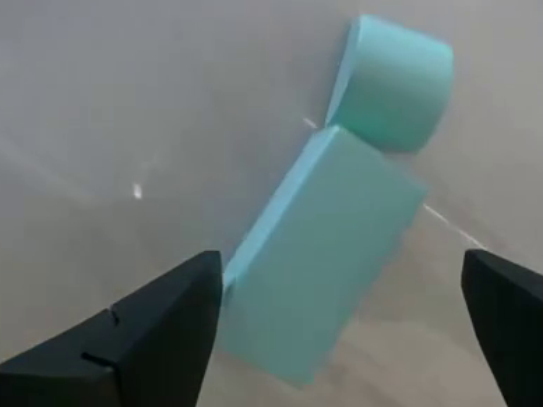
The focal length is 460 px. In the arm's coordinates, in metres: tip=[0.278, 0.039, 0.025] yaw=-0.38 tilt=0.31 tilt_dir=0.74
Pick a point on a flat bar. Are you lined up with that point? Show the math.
Flat bar: pixel (314, 264)
Where the gripper would land: (340, 257)
Gap right in the picture: about -0.007 m
Gap up in the picture: about -0.001 m
Picture right, in the arm's axes = (cos(yaw), sin(yaw)) = (cos(-0.38), sin(-0.38)) = (0.929, -0.371)
Picture up, in the arm's axes = (-sin(yaw), cos(yaw)) = (0.371, 0.929)
Move = gap right * picture right + gap up * picture up = -0.007 * (0.929, -0.371) + (-0.001) * (0.371, 0.929) = (-0.007, 0.002) m
New position = tip + move = (0.278, 0.039) + (-0.007, 0.002) = (0.271, 0.041) m
Length of the move = sqrt((-0.007)^2 + 0.002^2) = 0.007 m
Lined up (within 0.02 m)? 0.007 < 0.02, so yes
